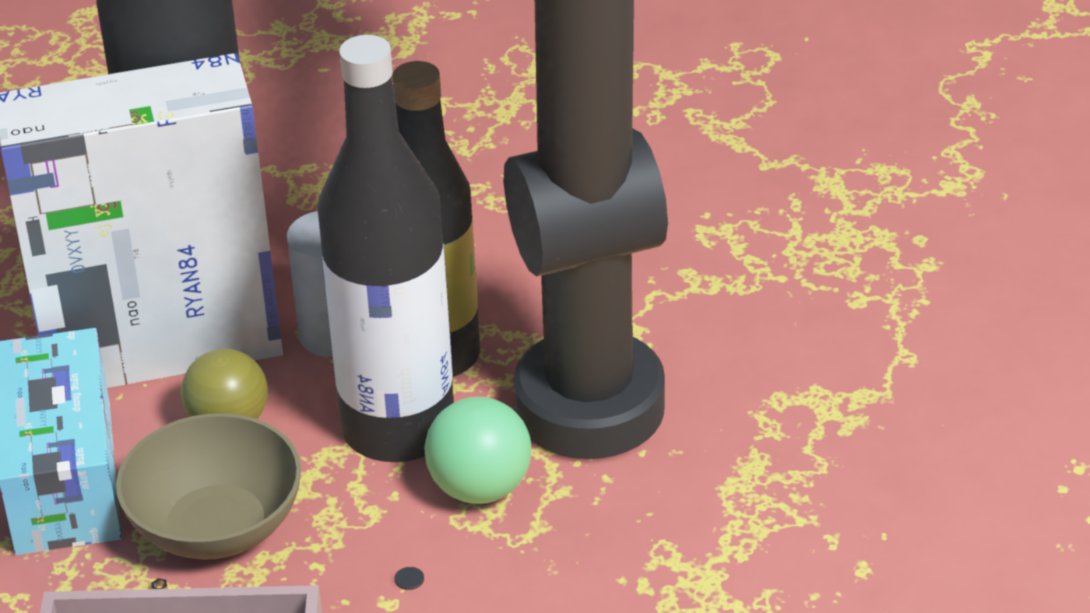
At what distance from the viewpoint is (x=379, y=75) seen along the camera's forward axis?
159.1 cm

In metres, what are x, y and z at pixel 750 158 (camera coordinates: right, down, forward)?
(0.152, -0.110, 1.998)

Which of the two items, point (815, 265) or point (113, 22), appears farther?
point (815, 265)

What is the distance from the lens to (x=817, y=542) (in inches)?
66.69

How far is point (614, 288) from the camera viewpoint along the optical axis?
1.69 meters

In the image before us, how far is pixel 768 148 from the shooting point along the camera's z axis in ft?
6.58

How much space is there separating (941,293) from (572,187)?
1.178ft

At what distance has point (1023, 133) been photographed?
2011mm

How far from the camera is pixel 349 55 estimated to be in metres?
1.59

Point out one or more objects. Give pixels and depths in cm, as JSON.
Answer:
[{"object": "bowl", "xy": [209, 485], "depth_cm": 174.2}, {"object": "box", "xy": [57, 443], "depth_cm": 168.5}]

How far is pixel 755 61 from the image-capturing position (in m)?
2.09

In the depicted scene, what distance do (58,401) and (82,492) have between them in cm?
6.9

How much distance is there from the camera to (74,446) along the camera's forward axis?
5.520 feet

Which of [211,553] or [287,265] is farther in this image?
[287,265]

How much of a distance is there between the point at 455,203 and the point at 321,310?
140mm

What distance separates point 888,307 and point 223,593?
522mm

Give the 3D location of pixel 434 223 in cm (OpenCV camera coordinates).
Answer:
(-6.8, -5.1, 166.1)

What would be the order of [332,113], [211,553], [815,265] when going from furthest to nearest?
[332,113] → [815,265] → [211,553]
